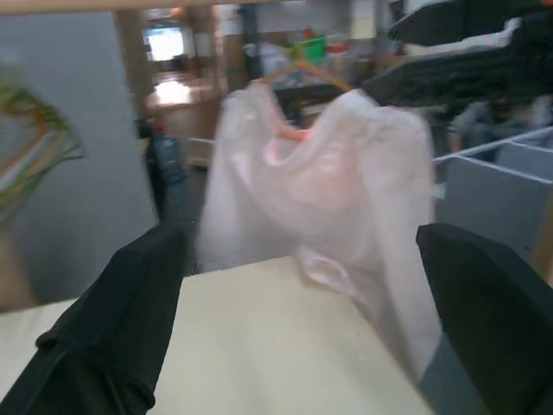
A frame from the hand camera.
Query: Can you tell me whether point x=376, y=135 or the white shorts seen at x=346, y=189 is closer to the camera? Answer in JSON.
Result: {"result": "point x=376, y=135"}
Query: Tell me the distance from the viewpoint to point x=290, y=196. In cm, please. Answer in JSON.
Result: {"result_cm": 44.0}
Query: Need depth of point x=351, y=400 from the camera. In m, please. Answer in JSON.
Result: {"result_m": 0.285}
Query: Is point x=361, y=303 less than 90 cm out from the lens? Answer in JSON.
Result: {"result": true}
